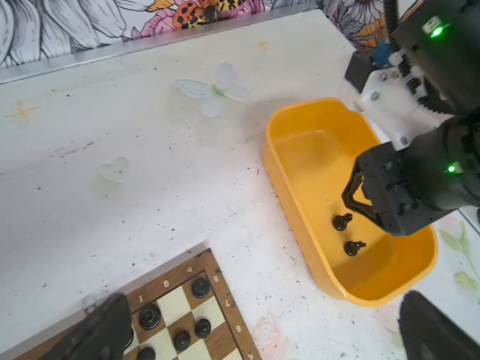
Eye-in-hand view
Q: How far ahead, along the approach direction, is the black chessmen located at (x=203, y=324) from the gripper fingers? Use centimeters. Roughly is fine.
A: 11 centimeters
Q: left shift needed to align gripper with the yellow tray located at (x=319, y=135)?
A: no
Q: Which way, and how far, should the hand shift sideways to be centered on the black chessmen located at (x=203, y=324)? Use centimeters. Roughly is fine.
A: left by 6 centimeters
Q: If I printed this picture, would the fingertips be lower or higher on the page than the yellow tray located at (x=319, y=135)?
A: lower
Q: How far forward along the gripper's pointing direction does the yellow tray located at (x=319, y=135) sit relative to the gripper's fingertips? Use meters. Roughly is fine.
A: 0.35 meters
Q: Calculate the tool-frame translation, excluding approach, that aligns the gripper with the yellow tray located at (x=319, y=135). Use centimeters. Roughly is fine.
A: right by 9 centimeters / down by 9 centimeters
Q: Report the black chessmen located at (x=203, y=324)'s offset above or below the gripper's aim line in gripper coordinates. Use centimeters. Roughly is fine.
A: down by 18 centimeters
